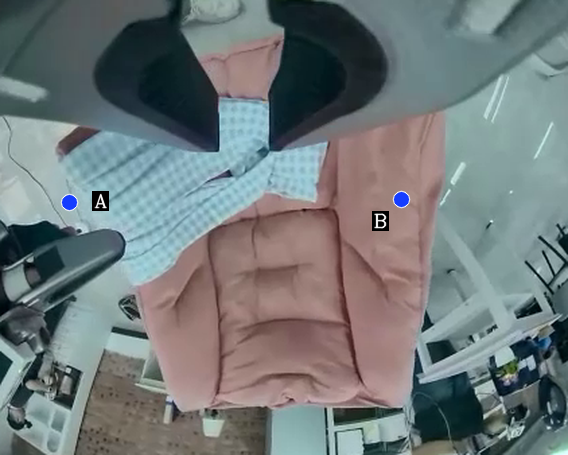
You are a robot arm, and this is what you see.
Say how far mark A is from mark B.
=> Best guess: 162.6 centimeters.
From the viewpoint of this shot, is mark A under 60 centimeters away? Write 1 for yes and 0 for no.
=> 0
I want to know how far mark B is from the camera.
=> Looks like 32.4 centimeters.
